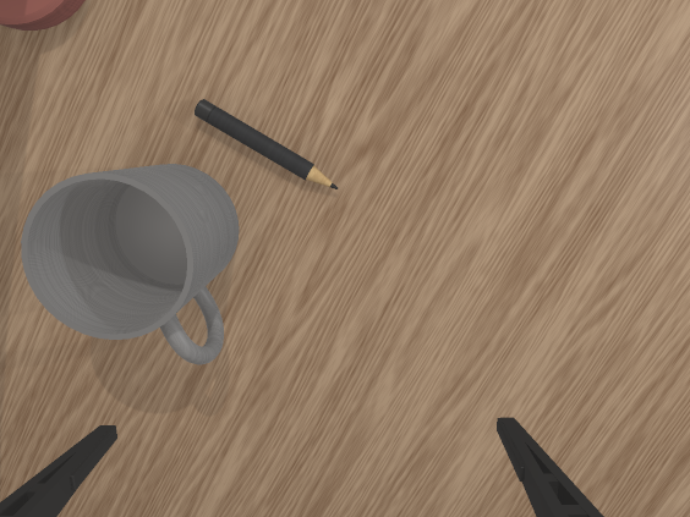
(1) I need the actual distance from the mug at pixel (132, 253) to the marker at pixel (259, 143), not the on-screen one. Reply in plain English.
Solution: Roughly 4 inches in a straight line.
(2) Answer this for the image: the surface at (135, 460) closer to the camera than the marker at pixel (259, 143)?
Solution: No.
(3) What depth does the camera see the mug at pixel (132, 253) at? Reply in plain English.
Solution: 13 inches, roughly.
